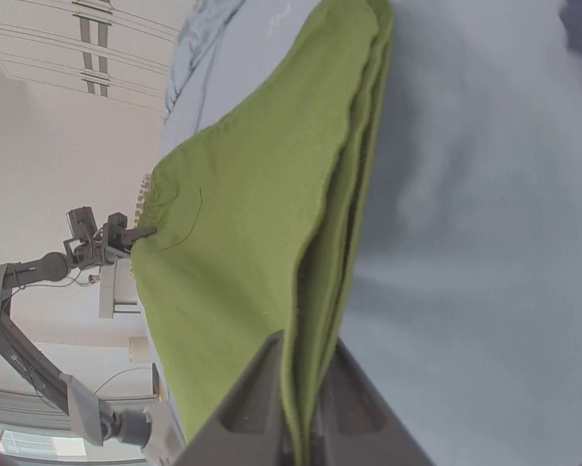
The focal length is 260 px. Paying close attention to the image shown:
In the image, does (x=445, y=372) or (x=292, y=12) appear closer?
(x=445, y=372)

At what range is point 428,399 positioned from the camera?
10.5cm

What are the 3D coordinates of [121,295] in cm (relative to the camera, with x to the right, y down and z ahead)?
(-217.8, 85.5, 306.5)

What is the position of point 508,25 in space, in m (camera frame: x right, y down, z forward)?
(0.103, -0.093, 0.077)

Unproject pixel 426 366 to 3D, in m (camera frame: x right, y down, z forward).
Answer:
(0.062, 0.063, 0.109)

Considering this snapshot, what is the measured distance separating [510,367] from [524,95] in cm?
11.0

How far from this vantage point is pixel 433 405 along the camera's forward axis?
10.3 centimetres

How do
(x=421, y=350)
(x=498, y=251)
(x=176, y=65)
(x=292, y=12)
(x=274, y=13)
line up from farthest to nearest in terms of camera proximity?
(x=176, y=65) > (x=274, y=13) > (x=292, y=12) > (x=421, y=350) > (x=498, y=251)

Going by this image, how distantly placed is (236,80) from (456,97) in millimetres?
355

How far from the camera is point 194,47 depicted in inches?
26.12

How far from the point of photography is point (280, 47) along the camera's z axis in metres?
0.26

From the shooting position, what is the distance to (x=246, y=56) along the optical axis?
1.119 feet

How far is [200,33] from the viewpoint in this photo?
0.61m

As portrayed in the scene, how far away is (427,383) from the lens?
0.351 ft

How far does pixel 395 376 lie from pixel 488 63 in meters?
0.16

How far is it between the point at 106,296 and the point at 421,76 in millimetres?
3711

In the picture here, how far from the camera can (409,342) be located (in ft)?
0.39

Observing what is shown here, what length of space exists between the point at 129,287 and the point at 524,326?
372.4cm

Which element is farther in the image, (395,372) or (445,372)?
(395,372)

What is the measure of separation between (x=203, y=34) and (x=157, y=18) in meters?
0.84

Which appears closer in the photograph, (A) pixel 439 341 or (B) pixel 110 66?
(A) pixel 439 341

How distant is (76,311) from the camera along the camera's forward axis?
109.18 inches

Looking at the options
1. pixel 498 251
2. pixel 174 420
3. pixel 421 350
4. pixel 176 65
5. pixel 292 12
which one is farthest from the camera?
pixel 176 65
